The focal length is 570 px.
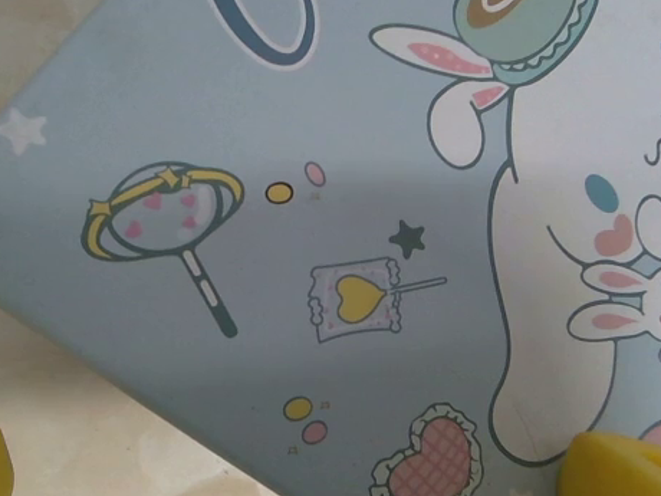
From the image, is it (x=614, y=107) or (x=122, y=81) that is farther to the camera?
(x=614, y=107)

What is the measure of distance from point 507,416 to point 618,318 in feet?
0.089

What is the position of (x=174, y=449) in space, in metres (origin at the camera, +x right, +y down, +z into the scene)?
(-0.040, 0.052, 0.142)

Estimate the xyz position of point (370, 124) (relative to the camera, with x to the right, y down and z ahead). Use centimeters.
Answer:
(0.6, -2.0, 9.1)

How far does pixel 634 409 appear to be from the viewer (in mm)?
103

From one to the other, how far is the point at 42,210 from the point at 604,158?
0.095 m

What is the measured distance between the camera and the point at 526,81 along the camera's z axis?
0.103 meters

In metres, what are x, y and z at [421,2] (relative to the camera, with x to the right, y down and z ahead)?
(0.015, -0.041, 0.097)

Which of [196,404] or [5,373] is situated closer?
[196,404]

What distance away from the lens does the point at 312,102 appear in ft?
0.288

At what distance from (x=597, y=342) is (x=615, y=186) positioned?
0.093 feet

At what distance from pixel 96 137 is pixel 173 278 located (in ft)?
0.075

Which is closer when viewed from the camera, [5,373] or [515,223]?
[515,223]

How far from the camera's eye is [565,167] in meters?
0.103

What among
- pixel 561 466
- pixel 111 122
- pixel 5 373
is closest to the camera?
pixel 111 122

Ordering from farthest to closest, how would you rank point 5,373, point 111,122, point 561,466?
point 5,373 > point 561,466 > point 111,122

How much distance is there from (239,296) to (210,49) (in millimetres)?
37

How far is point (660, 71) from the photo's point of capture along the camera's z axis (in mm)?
113

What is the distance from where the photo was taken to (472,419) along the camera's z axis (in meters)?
0.094

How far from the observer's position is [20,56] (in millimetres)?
138

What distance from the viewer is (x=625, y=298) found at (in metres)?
0.104

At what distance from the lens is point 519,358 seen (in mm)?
97

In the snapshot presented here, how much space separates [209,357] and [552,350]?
0.191 ft
